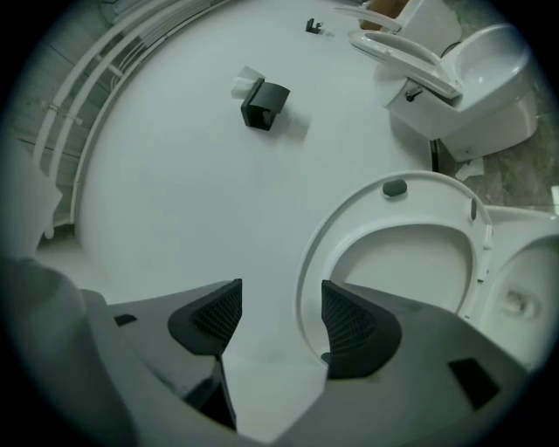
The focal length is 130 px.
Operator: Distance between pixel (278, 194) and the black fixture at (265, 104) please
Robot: 13.0 in
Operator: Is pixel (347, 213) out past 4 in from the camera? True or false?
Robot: true
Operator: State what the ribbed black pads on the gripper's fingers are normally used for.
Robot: Gripping objects
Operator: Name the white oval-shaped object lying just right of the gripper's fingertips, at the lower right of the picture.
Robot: A toilet seat
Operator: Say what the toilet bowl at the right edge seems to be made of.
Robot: It seems to be made of glossy white ceramic.
